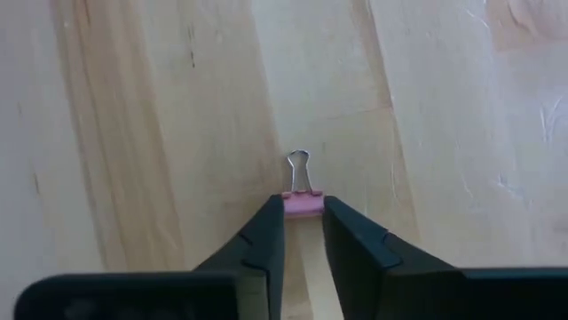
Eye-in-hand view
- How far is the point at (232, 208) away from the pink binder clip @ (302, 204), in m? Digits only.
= 0.027
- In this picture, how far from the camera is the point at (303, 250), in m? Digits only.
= 0.109
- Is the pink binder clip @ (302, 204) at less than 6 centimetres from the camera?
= No
